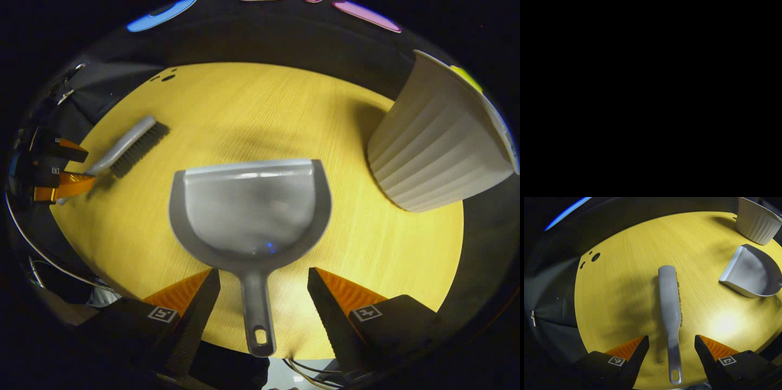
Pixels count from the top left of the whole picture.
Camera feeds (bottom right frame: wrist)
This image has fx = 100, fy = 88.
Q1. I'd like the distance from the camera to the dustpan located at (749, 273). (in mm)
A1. Looks like 169 mm.

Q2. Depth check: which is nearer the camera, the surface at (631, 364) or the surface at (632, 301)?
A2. The surface at (631, 364) is nearer.

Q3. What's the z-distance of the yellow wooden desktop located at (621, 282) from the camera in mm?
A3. Roughly 253 mm from the viewpoint.

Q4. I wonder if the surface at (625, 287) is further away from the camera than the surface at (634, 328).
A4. yes

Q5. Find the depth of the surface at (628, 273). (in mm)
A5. Somewhere near 258 mm.

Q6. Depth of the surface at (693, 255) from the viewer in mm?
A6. The camera is 225 mm from the surface at (693, 255).

